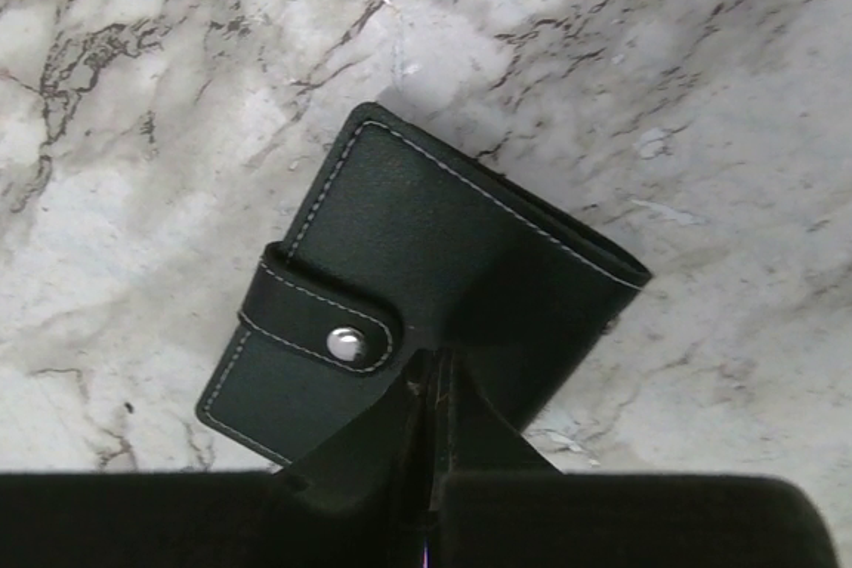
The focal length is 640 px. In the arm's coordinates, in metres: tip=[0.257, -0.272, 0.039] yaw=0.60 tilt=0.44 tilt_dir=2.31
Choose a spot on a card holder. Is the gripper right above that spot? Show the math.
Card holder: pixel (428, 259)
Spot straight below the gripper: (440, 335)
Error right in the image ≈ -0.002 m
Error up in the image ≈ 0.021 m
Image right, in the arm's axes = (cos(yaw), sin(yaw)) = (cos(0.60), sin(0.60)) = (0.825, 0.565)
Image up, in the arm's axes = (-sin(yaw), cos(yaw)) = (-0.565, 0.825)
Move = error right × image right + error up × image up = -0.002 × (0.825, 0.565) + 0.021 × (-0.565, 0.825) = (-0.014, 0.016) m
Goal = tip + move = (0.257, -0.272) + (-0.014, 0.016) = (0.243, -0.256) m
Distance to move = √((-0.014)² + 0.016²) = 0.021 m
Lined up (within 0.02 m)? 0.021 ≥ 0.02, so no
